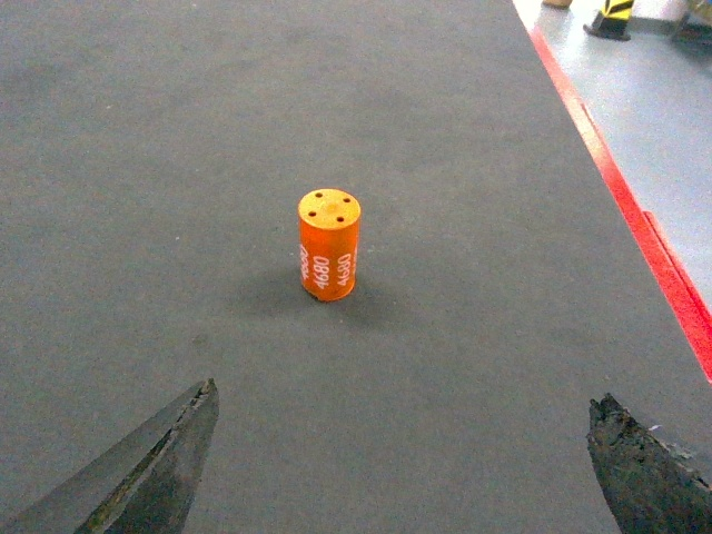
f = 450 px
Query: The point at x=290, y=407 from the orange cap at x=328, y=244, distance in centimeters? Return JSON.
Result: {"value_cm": 11.4}
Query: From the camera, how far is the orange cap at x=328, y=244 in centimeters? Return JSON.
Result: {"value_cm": 31.3}
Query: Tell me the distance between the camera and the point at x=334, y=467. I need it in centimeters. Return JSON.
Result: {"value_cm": 27.0}
